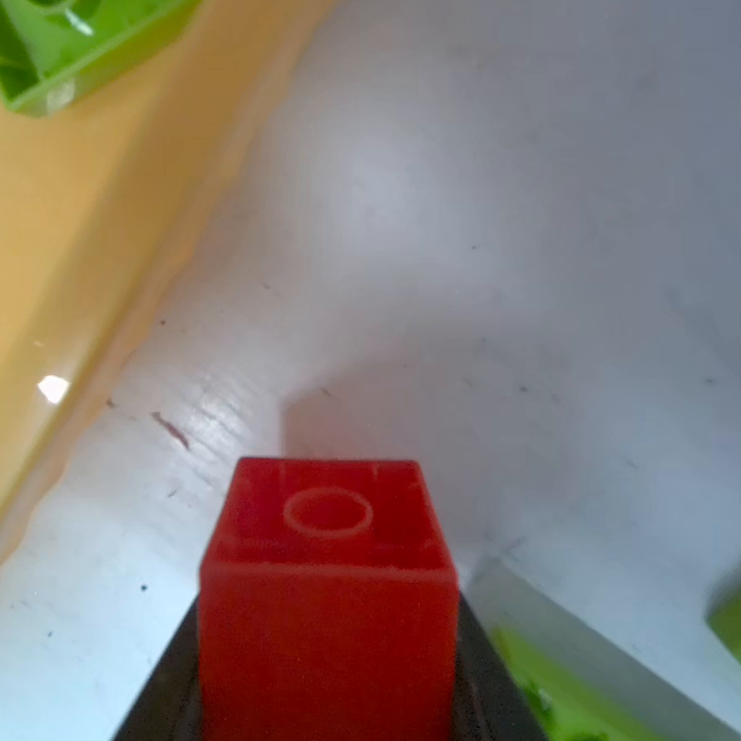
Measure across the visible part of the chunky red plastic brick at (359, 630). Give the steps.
Actual size: about 3.2 cm
Edges: (200, 630), (455, 630)
Size in pixels = 455 - 200 = 255 px
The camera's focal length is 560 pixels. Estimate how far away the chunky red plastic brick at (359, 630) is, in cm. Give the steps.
Distance = focal length * actual size / size in pixels = 560 * 3.2 / 255 = 7.0 cm
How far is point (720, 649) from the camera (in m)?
0.115
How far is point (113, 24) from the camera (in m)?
0.094
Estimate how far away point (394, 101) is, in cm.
10.3
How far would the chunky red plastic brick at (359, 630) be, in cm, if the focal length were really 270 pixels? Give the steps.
Distance = focal length * actual size / size in pixels = 270 * 3.2 / 255 = 3.4 cm
